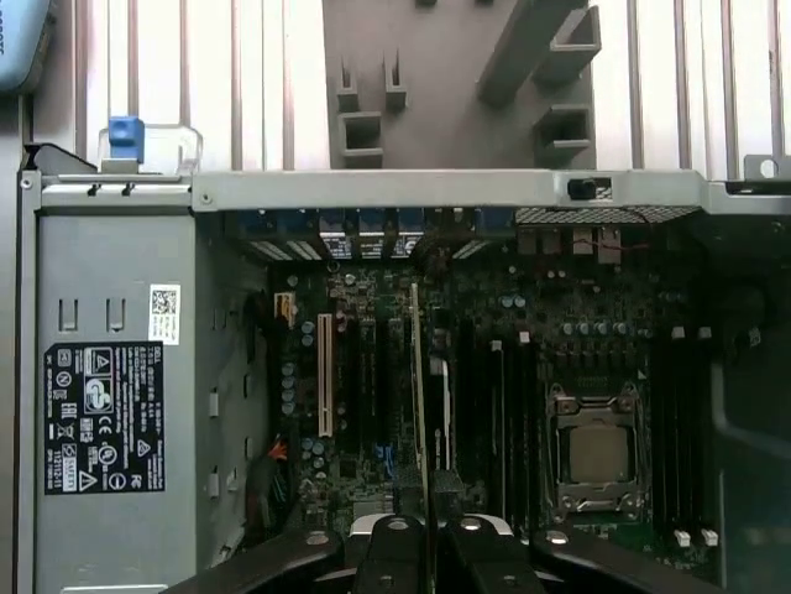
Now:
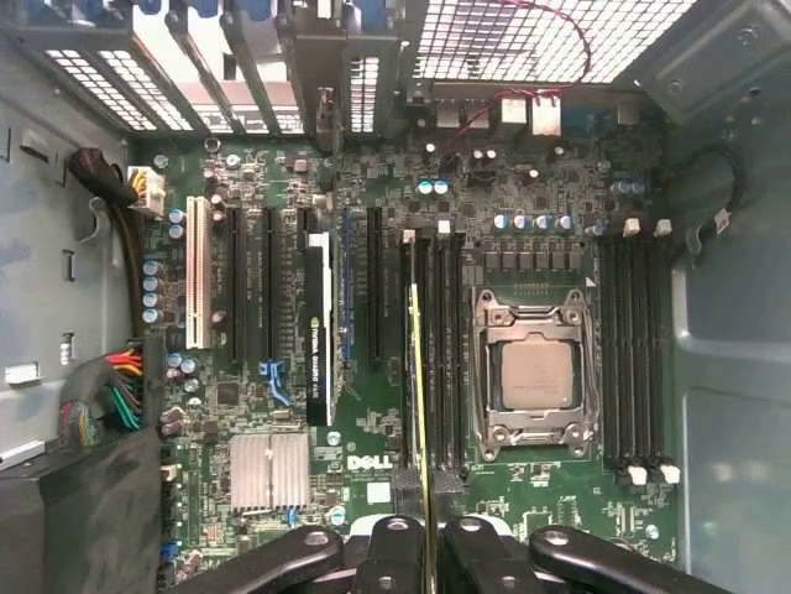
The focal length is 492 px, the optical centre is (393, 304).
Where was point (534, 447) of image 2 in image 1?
[595, 512]
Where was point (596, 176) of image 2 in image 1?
[647, 286]
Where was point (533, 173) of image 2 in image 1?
[596, 289]
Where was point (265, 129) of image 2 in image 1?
[377, 254]
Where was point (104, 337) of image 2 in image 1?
[260, 432]
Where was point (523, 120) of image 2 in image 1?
[590, 252]
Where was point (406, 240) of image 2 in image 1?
[494, 349]
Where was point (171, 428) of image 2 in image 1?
[305, 499]
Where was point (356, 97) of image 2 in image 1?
[463, 249]
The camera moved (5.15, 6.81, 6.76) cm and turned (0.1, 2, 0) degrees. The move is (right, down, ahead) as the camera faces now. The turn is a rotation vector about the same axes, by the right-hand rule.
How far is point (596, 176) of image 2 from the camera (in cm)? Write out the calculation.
In image 1: (647, 286)
Lens distortion: small
Corrected for the turn = (647, 286) rotated by (-0.1, -2, 0) degrees = (626, 287)
Parallax in y = 287 − 176 = 111 px
Pixels from centre = 287 − 304 = -17 px
Depth = (focal length × move down − pixels from centre × move ahead) / parallax = (492 × 6.81 − (-17) × 6.76) / 111 = (3350.52 − (-114.92)) / 111 = 3465.44 / 111 = 31.2 cm
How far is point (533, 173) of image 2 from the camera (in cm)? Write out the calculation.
In image 1: (596, 289)
Lens distortion: small
Corrected for the turn = (596, 289) rotated by (-0.1, -2, 0) degrees = (576, 290)
Parallax in y = 290 − 173 = 117 px
Pixels from centre = 290 − 304 = -14 px
Depth = (focal length × move down − pixels from centre × move ahead) / parallax = (492 × 6.81 − (-14) × 6.76) / 117 = (3350.52 − (-94.64)) / 117 = 3445.16 / 117 = 29.4 cm
